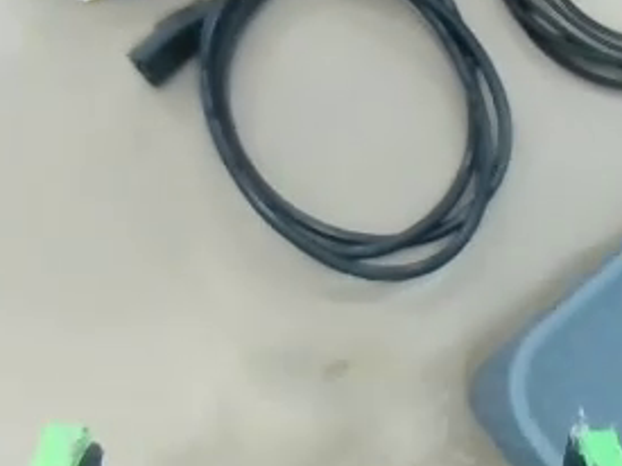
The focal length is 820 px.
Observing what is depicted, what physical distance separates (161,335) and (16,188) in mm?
100

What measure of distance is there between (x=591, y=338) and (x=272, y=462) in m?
0.16

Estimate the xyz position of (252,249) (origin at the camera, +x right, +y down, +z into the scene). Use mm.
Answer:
(-27, 8, 376)

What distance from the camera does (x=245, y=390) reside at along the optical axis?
0.36 m

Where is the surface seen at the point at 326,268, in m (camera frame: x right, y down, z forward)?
(0.007, 0.016, 0.375)

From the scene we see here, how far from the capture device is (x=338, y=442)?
0.36 metres

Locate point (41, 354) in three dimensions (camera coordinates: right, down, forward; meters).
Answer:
(-0.126, 0.055, 0.367)

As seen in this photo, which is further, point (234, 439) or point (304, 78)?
point (304, 78)

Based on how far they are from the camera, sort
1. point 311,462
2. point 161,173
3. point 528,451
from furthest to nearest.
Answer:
point 161,173
point 311,462
point 528,451

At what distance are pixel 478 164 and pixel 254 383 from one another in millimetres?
144

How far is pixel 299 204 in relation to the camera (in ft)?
1.25

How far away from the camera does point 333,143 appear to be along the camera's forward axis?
1.264 feet

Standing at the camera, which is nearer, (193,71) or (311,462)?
(311,462)

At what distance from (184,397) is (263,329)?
0.05 m

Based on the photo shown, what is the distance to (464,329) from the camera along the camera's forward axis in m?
0.37

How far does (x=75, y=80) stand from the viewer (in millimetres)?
390

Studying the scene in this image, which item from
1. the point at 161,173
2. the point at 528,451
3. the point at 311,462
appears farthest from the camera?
the point at 161,173

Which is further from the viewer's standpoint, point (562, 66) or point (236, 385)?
point (562, 66)

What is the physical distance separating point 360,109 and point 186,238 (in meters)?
0.10

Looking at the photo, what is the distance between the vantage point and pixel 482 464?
0.36m

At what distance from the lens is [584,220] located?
38.0 centimetres

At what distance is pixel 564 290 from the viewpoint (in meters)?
0.37
